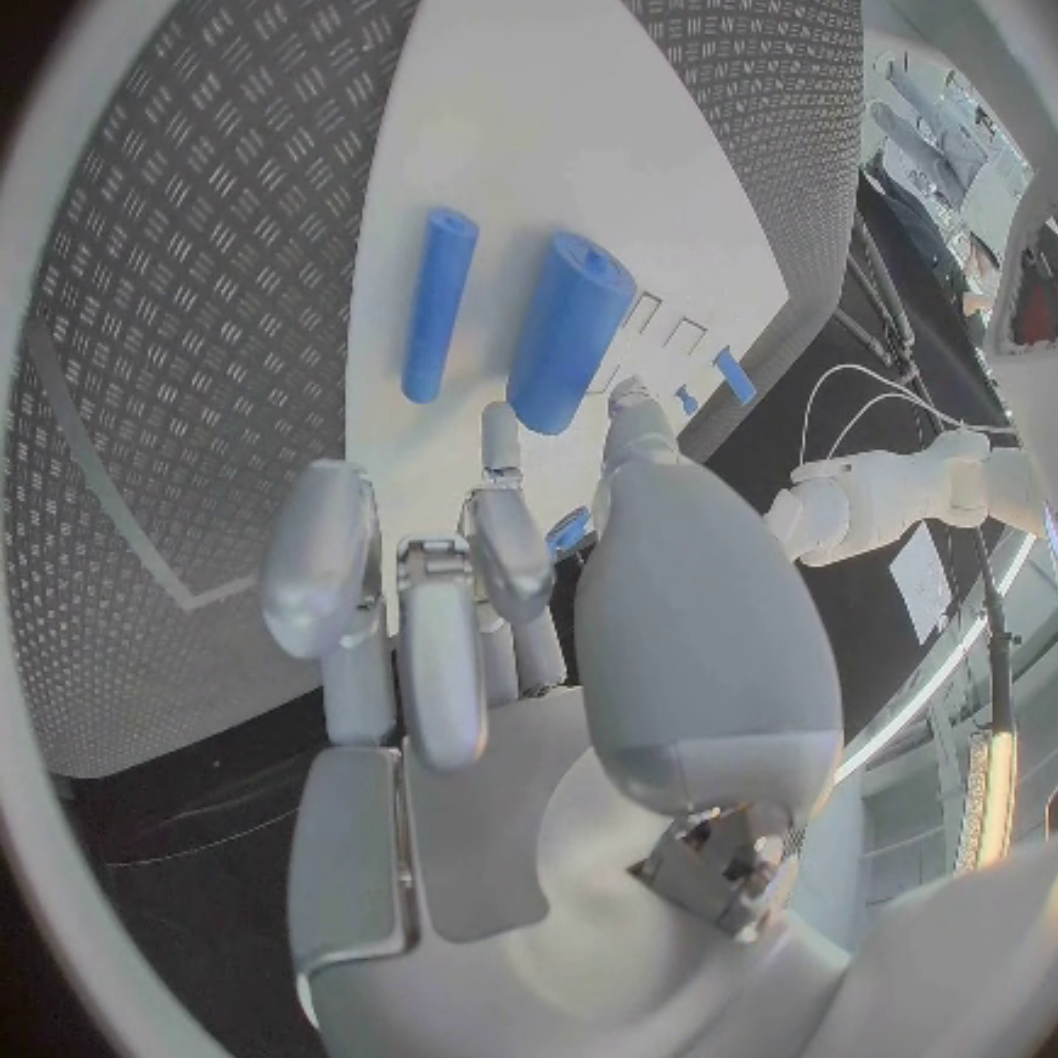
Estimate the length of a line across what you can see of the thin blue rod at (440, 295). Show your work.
Real size ≈ 4.7 cm
Edge pixels: (422, 401), (455, 212)
Size in pixels = √((455 - 422)² + (401 - 212)²) = 192 px
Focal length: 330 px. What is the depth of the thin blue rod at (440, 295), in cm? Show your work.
Distance from the camera = focal length · real size / size in pixels = 330 · 4.7 / 192 = 8.1 cm
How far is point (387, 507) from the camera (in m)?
0.156
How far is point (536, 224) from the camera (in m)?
0.095
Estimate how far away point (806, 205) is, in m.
0.177
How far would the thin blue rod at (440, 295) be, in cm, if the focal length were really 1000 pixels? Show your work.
Distance from the camera = focal length · real size / size in pixels = 1000 · 4.7 / 192 = 24.5 cm
